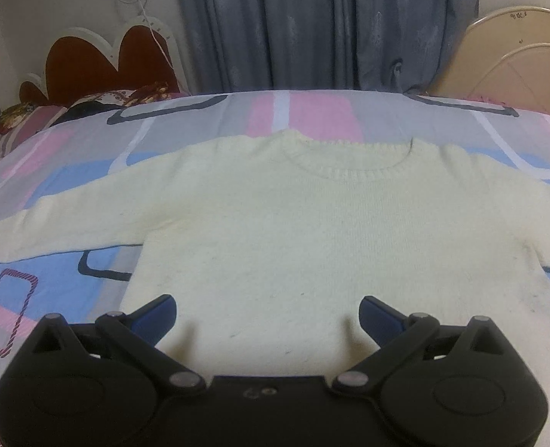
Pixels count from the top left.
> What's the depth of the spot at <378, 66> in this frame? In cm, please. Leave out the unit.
104.3
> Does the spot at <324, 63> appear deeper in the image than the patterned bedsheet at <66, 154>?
yes
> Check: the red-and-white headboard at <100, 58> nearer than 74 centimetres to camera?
no
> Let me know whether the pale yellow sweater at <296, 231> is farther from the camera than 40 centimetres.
no
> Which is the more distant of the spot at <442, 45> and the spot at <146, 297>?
spot at <442, 45>
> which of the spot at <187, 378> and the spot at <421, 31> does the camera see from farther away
spot at <421, 31>
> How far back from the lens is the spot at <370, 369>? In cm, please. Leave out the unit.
6.4
